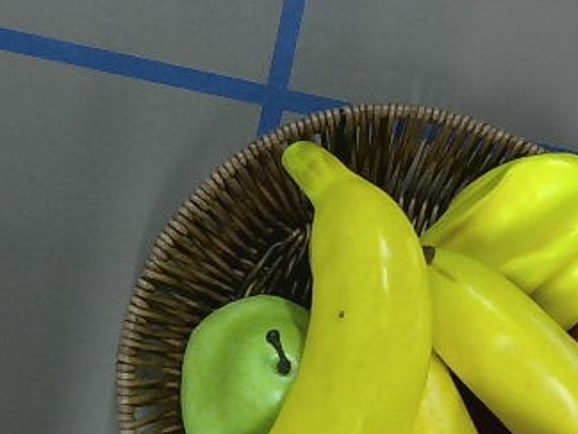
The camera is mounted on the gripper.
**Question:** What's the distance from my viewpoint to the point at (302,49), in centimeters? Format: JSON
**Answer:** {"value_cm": 38.9}

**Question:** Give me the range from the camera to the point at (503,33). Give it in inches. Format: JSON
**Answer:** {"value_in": 15.9}

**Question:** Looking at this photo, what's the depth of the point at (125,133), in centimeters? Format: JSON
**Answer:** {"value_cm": 37.6}

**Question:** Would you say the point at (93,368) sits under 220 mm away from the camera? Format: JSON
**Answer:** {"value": false}

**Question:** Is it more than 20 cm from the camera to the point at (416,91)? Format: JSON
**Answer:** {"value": true}

